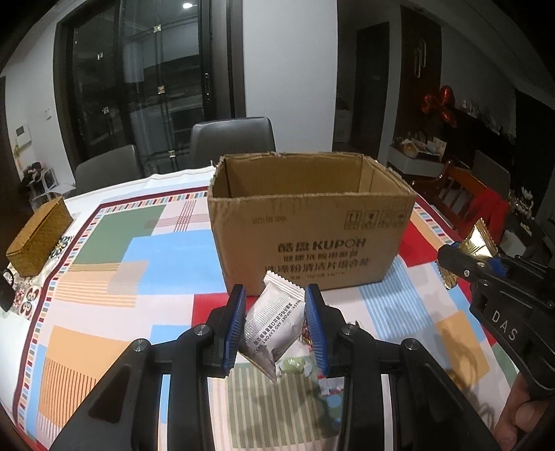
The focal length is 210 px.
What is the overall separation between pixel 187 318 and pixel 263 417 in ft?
0.522

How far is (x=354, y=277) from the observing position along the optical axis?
270 millimetres

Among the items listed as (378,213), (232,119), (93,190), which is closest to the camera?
(378,213)

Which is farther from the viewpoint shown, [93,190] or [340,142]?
[340,142]

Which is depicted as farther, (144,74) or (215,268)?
(144,74)

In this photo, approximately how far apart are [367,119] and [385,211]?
3.140 m

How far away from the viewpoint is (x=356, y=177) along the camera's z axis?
0.329 m

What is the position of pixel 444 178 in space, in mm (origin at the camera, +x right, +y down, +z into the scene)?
(702, -238, 655)

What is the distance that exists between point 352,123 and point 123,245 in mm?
3621

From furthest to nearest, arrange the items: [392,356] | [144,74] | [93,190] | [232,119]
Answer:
[144,74] → [232,119] → [93,190] → [392,356]

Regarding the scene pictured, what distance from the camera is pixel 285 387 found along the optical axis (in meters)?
0.189

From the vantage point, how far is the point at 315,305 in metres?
0.091

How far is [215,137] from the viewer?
2.709 ft

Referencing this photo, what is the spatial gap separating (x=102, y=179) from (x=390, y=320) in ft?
3.328

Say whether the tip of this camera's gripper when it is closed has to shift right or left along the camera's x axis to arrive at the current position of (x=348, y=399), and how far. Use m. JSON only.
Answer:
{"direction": "right", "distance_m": 0.021}

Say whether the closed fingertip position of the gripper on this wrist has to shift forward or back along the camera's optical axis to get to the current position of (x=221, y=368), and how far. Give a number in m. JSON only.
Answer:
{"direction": "back", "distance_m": 0.070}

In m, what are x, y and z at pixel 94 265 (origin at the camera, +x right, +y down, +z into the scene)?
(-0.370, 0.060, 0.318)

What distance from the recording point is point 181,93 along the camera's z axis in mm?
1092

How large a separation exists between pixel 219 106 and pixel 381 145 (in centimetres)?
211.1

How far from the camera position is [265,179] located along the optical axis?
0.320m

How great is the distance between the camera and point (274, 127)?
124.4 cm

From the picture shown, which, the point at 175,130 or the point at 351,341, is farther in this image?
the point at 175,130

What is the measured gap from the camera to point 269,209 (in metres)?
0.193

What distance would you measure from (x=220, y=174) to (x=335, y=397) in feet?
0.985

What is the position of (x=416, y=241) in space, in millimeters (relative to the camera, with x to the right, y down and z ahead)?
(282, 11, 360)

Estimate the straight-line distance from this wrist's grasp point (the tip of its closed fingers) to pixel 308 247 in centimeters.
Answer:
10.5

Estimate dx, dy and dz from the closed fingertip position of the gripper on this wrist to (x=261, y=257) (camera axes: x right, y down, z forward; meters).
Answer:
(-0.014, -0.011, 0.099)
